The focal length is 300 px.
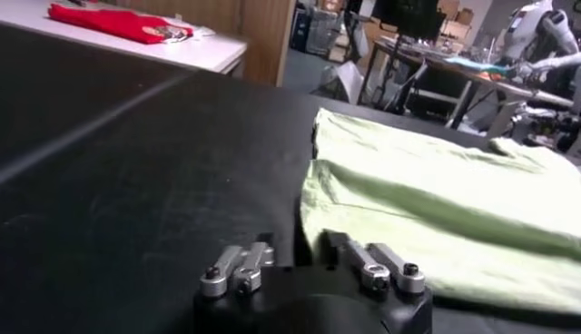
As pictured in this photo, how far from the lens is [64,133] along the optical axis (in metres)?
0.29

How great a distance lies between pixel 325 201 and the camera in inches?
10.86

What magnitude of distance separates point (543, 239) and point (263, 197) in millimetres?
257

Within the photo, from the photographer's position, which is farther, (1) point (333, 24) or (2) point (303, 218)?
(1) point (333, 24)

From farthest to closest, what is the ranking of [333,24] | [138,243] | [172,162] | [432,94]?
[333,24] > [432,94] > [172,162] > [138,243]

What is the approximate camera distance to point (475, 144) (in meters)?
0.54

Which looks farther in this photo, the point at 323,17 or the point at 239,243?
the point at 323,17

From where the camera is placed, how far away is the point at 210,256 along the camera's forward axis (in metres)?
0.20

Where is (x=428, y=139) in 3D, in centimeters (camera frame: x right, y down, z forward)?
(21.1, -4.4, 45.4)

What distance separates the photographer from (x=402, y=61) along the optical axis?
216.4cm

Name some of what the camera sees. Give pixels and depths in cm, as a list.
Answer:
- red cloth [110, 21]: 70.5 cm
- shirt [436, 219]: 27.6 cm

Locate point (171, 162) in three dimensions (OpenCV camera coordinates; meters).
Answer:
(-0.115, -0.005, 0.286)

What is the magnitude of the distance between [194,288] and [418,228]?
193 millimetres

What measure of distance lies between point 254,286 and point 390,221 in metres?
0.17

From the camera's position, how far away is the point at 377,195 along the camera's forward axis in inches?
11.33

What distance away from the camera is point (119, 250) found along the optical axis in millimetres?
189

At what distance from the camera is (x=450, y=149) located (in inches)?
17.50

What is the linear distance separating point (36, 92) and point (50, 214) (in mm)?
236
